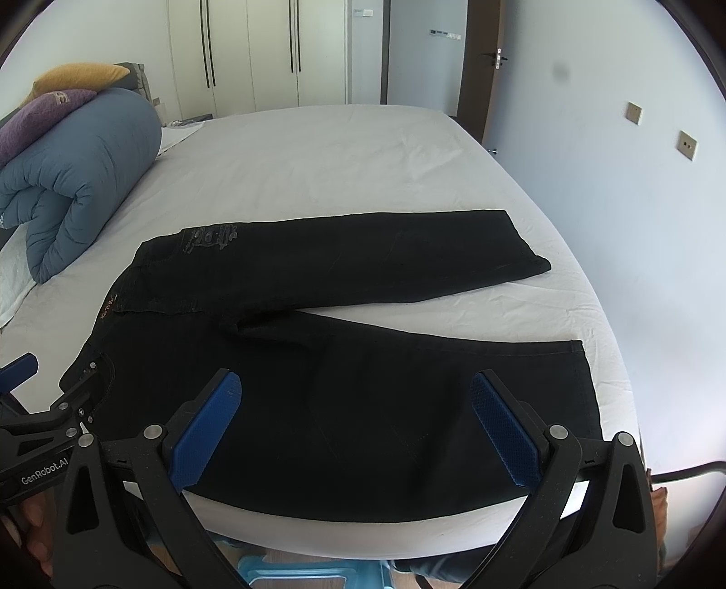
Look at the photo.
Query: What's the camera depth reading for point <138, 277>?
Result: 45.1 centimetres
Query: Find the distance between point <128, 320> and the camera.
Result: 38.3 centimetres
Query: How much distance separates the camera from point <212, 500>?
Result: 24.3 centimetres
